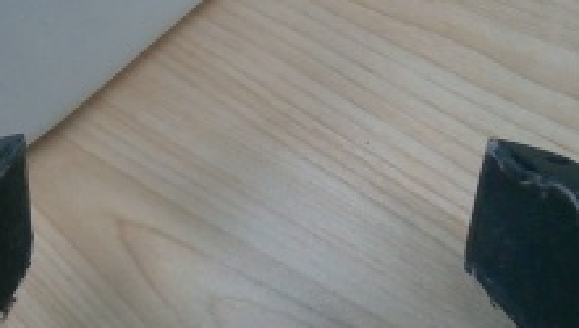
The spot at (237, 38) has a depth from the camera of 7.3 inches.
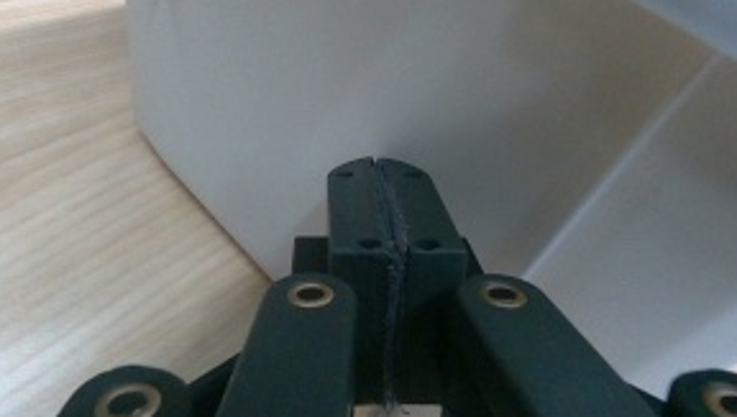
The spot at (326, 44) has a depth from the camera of 3.9 inches.
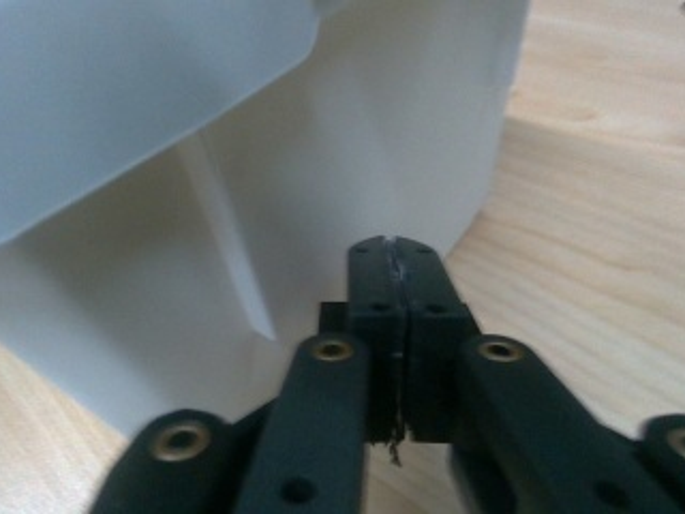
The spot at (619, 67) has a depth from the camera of 10.6 inches.
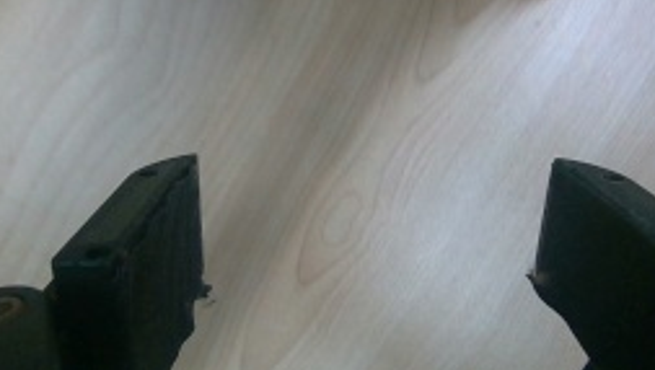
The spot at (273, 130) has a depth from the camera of 9.2 inches.
